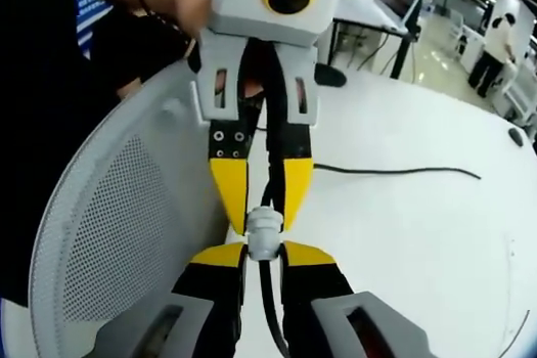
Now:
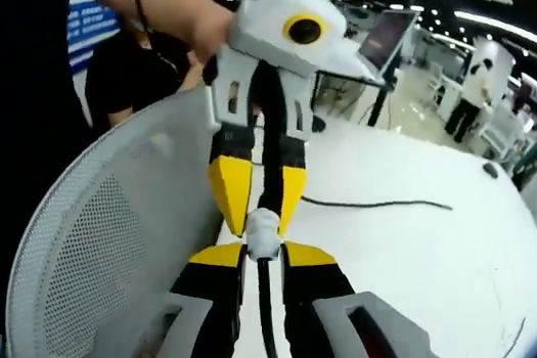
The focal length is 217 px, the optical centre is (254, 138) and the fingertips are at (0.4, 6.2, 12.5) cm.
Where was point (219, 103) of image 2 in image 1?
[205, 99]
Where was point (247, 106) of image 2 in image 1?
[237, 97]
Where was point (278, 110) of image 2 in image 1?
[277, 93]
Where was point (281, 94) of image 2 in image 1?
[280, 72]
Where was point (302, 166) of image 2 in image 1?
[307, 155]
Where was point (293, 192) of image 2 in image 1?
[297, 185]
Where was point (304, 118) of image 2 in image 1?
[308, 96]
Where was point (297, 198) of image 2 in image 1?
[304, 189]
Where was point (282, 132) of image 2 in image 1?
[283, 119]
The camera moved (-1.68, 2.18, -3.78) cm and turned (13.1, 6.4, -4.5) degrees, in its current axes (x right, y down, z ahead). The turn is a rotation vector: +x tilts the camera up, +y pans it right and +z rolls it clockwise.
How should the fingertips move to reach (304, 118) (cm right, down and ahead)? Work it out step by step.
Same point in image 1: (308, 96)
Lens distortion: small
Corrected for the turn = (308, 96) rotated by (-13.1, -6.4, 4.5) degrees = (283, 150)
Parallax in y = 150 - 118 = 32 px
Pixels from centre = 150 - 138 = 12 px
Depth = (focal length * move down - pixels from centre * move ahead) / parallax = (217 * 2.18 - 12 * (-3.78)) / 32 = (473.06 - (-45.36)) / 32 = 518.42 / 32 = 16.2 cm
Right of the camera = (x - centre x) * depth / focal length = (304 - 254) * 16.2 / 217 = 3.7 cm
Down from the camera = (y - centre y) * depth / focal length = (118 - 138) * 16.2 / 217 = -1.5 cm
Offset = (right, down, depth) - fingertips = (3.7, -1.5, 16.2) - (0.4, 6.2, 12.5) = (3.3, -7.7, 3.7) cm
Between the fingers? no
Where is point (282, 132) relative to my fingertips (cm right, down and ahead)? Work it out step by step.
Same point in image 1: (283, 119)
Lens distortion: small
Corrected for the turn = (283, 119) rotated by (-13.1, -6.4, 4.5) degrees = (258, 170)
Parallax in y = 170 - 132 = 38 px
Pixels from centre = 170 - 138 = 32 px
Depth = (focal length * move down - pixels from centre * move ahead) / parallax = (217 * 2.18 - 32 * (-3.78)) / 38 = (473.06 - (-120.96)) / 38 = 594.02 / 38 = 15.6 cm
Right of the camera = (x - centre x) * depth / focal length = (282 - 254) * 15.6 / 217 = 2.0 cm
Down from the camera = (y - centre y) * depth / focal length = (132 - 138) * 15.6 / 217 = -0.4 cm
Offset = (right, down, depth) - fingertips = (2.0, -0.4, 15.6) - (0.4, 6.2, 12.5) = (1.6, -6.6, 3.1) cm
Between the fingers? no
